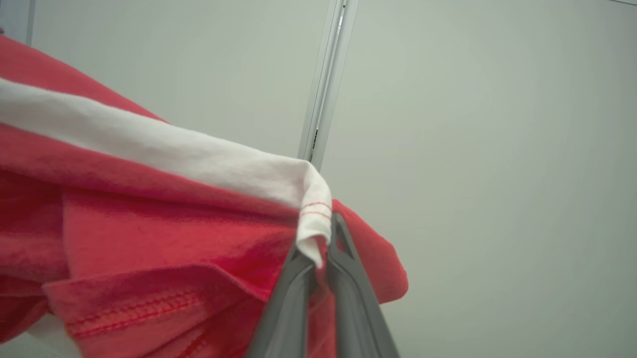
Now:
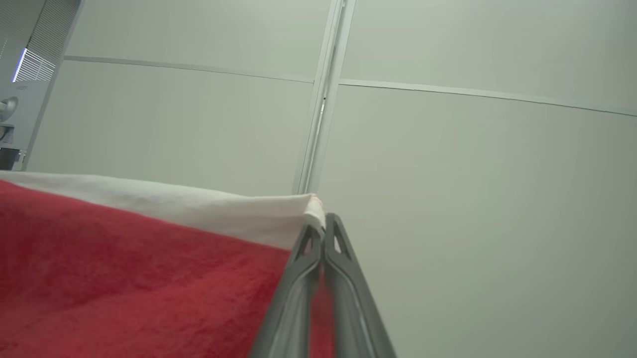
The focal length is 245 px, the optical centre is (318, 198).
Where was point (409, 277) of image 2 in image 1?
[423, 182]
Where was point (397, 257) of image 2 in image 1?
[414, 164]
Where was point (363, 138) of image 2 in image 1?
[390, 34]
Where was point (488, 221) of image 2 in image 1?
[512, 130]
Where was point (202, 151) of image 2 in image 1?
[213, 47]
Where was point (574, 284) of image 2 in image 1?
[583, 195]
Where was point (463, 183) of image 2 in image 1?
[493, 88]
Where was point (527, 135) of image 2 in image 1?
[571, 38]
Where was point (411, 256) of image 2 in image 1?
[428, 163]
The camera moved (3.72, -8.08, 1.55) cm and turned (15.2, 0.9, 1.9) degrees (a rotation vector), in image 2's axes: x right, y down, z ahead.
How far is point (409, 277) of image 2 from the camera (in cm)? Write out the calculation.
Same point in image 1: (423, 182)
Lens distortion: small
With the camera's turn undone = (423, 182) rotated by (-15.2, -0.9, -1.9) degrees = (421, 244)
Shift in y = 244 - 277 = -33 px
Pixels from centre = 244 - 198 = 46 px
Depth = (focal length * move down - pixels from centre * move ahead) / shift = (245 * (-8.08) - 46 * 1.55) / (-33) = (-1979.6 - 71.3) / (-33) = -2050.9 / (-33) = 62.1 cm
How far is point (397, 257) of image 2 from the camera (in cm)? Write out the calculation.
Same point in image 1: (414, 164)
Lens distortion: small
With the camera's turn undone = (414, 164) rotated by (-15.2, -0.9, -1.9) degrees = (409, 226)
Shift in y = 226 - 257 = -31 px
Pixels from centre = 226 - 198 = 28 px
Depth = (focal length * move down - pixels from centre * move ahead) / shift = (245 * (-8.08) - 28 * 1.55) / (-31) = (-1979.6 - 43.4) / (-31) = -2023 / (-31) = 65.3 cm
